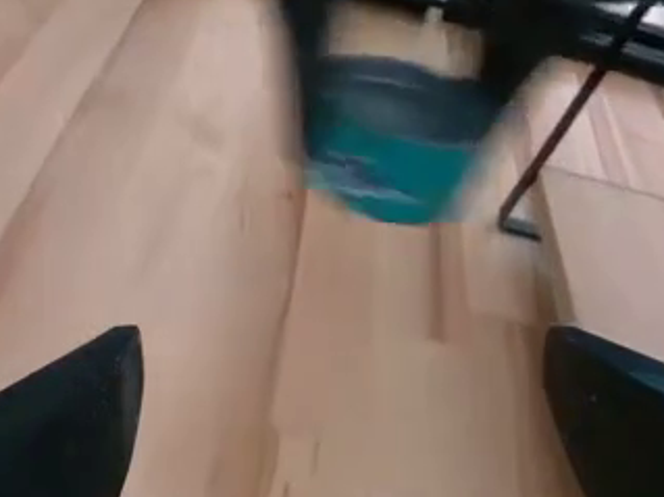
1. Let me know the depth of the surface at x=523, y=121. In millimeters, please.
493 mm
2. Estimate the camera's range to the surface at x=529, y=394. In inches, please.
13.0 in
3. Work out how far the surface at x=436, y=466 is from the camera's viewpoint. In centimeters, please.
29.1 cm
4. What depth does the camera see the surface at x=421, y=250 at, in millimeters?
376 mm
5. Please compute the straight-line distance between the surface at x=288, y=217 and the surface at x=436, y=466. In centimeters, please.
14.8 cm
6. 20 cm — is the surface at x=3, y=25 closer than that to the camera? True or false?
false
